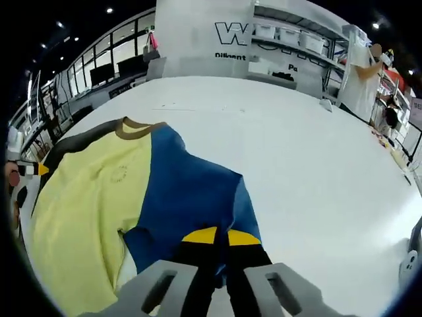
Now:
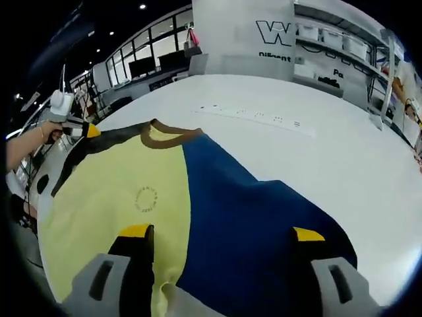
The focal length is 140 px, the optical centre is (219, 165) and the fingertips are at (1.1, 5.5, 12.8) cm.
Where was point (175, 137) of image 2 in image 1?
[144, 128]
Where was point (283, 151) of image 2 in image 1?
[229, 131]
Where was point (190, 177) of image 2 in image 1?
[153, 156]
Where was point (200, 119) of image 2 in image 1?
[163, 115]
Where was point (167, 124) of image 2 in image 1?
[135, 121]
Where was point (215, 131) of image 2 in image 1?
[176, 124]
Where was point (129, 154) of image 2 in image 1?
[106, 146]
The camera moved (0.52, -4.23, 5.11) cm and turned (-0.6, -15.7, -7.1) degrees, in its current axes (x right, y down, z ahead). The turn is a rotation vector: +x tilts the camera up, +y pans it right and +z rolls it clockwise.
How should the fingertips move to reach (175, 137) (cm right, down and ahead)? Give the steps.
In image 1: (144, 128)
Lens distortion: too large to triangulate
Estimated depth ≈ 23.0 cm
Right of the camera ≈ -7.7 cm
Down from the camera ≈ -5.0 cm
From the fingertips = (right, down, depth) − fingertips = (-7.7, -5.0, 23.0) − (1.1, 5.5, 12.8) = (-8.8, -10.5, 10.2) cm
Would the fingertips close on that exact spot? no
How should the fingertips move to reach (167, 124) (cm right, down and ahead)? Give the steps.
In image 1: (135, 121)
Lens distortion: too large to triangulate
Estimated depth ≈ 28.3 cm
Right of the camera ≈ -11.5 cm
Down from the camera ≈ -9.1 cm
From the fingertips = (right, down, depth) − fingertips = (-11.5, -9.1, 28.3) − (1.1, 5.5, 12.8) = (-12.6, -14.6, 15.5) cm
Would the fingertips close on that exact spot? no
